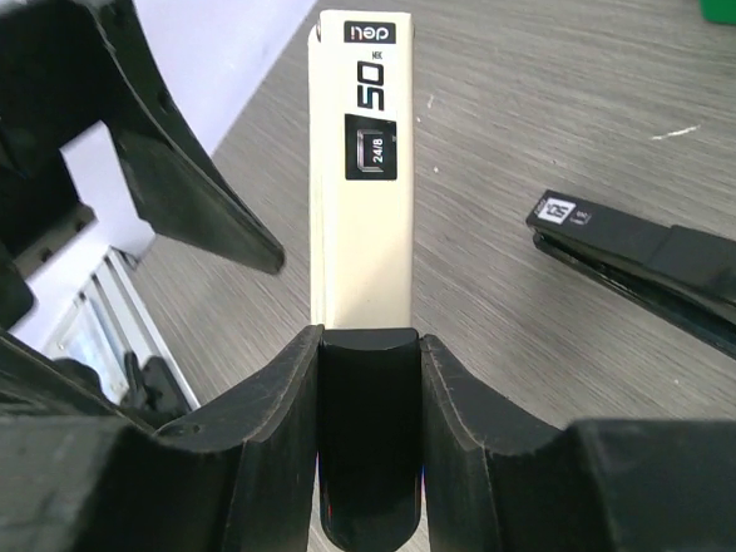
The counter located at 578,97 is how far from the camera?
33.0 cm
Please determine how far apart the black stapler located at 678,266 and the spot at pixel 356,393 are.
16.6 cm
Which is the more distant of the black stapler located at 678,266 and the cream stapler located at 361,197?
the black stapler
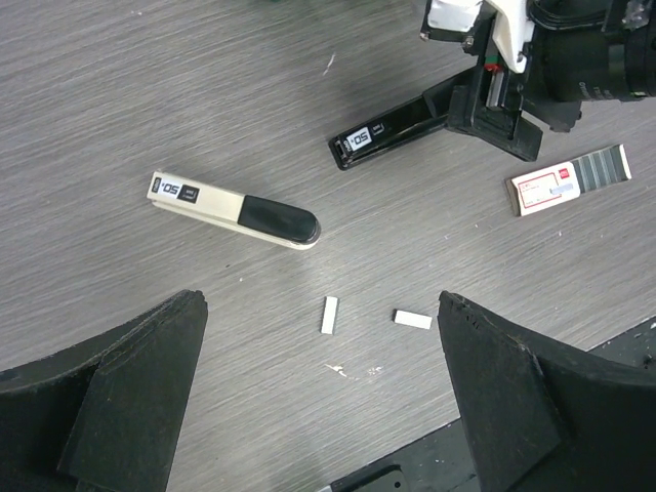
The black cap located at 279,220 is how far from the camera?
32.1 cm
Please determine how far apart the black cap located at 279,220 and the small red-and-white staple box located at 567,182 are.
29.9 cm
